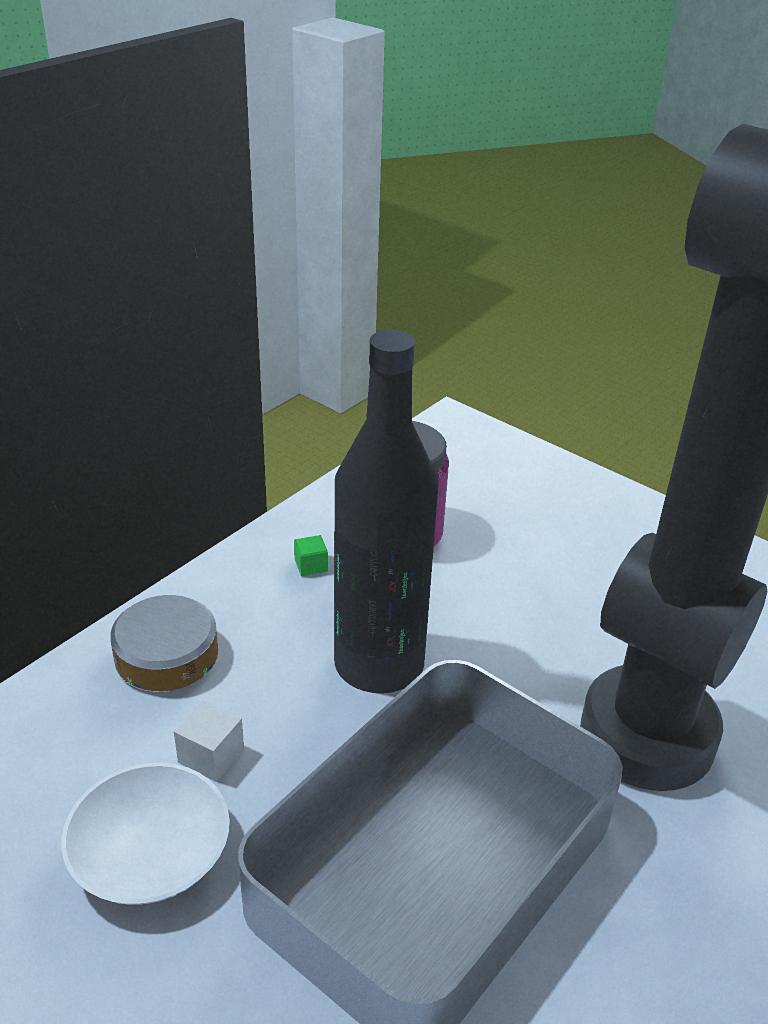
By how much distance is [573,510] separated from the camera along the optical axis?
1052mm

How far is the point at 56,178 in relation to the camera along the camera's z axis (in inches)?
41.96

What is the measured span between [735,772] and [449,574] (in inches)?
11.91

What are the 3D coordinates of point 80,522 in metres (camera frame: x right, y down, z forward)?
(-0.374, 0.013, 1.295)

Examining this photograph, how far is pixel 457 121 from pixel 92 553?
10.754 feet

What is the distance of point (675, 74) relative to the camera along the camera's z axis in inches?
167.07

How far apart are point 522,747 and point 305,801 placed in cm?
18.2

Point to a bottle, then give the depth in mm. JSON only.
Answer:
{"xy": [384, 532], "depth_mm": 749}

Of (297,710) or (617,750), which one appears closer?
(617,750)

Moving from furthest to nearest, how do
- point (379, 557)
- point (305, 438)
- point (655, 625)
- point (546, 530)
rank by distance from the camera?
point (305, 438) > point (546, 530) > point (379, 557) > point (655, 625)

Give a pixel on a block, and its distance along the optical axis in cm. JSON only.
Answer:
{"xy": [209, 740], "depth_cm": 76.3}

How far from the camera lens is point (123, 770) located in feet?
2.464

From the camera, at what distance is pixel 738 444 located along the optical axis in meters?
0.617

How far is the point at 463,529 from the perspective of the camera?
102.3 centimetres

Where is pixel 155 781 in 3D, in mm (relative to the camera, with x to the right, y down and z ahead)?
(-164, 194, 756)

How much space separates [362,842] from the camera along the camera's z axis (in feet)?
2.419

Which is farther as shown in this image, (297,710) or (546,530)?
(546,530)

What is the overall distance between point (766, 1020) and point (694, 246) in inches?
18.50

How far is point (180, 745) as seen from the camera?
77.5cm
